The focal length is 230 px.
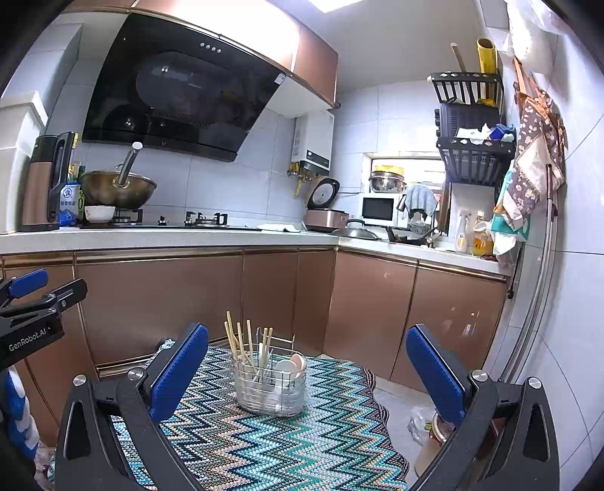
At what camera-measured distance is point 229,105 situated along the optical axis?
90.3cm

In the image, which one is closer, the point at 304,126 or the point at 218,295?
the point at 218,295

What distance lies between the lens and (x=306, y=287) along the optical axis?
110.6 centimetres

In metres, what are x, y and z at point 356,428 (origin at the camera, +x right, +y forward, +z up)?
(0.100, 0.370, -0.345)

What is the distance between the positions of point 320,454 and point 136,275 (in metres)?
0.602

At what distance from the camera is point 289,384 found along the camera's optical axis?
0.386 metres

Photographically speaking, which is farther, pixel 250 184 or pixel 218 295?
pixel 250 184

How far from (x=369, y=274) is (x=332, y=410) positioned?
0.797 metres

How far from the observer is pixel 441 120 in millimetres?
904

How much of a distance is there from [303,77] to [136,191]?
1048 mm

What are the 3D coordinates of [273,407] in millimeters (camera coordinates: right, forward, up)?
(-67, 388, -296)

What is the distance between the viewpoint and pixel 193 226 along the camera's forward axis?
2.551 ft

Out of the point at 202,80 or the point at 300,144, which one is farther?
the point at 300,144

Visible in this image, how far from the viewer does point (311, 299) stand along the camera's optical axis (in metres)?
1.151

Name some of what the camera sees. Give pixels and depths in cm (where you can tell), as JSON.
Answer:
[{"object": "L-shaped counter", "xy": [170, 235], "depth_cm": 56.5}, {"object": "wire utensil basket", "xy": [270, 385]}, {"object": "rice cooker", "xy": [324, 215], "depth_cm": 162.2}, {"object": "zigzag-patterned cloth", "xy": [264, 445], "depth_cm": 31.1}, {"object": "black rack", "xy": [471, 150], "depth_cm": 76.7}]

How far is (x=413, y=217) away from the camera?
134.1 cm

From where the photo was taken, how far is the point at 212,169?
3.875ft

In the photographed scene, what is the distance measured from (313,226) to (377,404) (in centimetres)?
136.2
